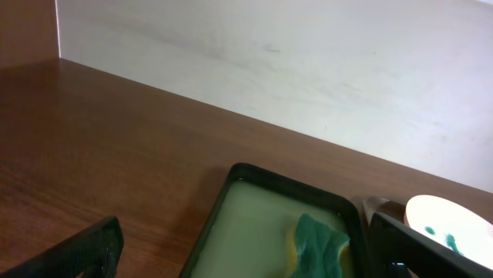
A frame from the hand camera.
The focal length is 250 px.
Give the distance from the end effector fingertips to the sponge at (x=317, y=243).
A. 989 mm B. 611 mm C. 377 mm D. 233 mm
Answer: D.
